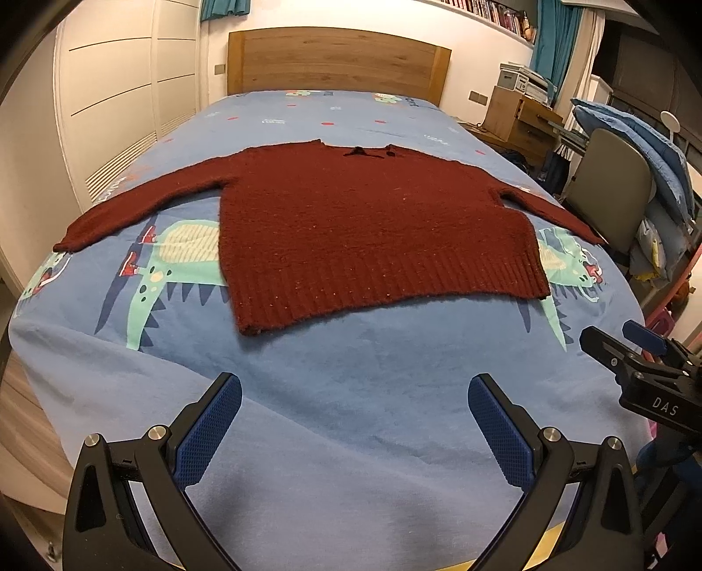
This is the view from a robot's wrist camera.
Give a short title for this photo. Sweater laid out on a bed
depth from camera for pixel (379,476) approx. 158 millimeters
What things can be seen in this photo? A bed with a sweater spread on it, a wooden headboard, a chair, a wardrobe, curtains, a shelf of books and parts of robot grippers.
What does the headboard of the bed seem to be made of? It seems to be made of wood.
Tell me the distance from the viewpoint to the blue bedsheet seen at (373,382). approx. 213 millimeters
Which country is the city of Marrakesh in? Morocco
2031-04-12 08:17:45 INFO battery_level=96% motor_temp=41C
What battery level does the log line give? 96%
